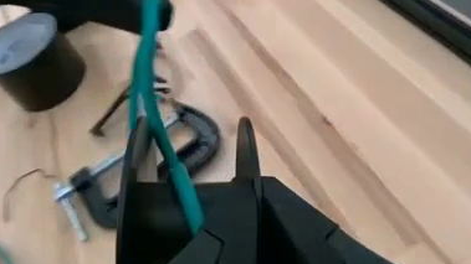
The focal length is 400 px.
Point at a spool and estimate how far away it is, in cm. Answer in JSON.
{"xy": [30, 58], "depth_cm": 45.9}
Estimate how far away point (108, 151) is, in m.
0.441
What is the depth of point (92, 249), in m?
0.374
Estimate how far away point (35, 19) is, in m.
0.511
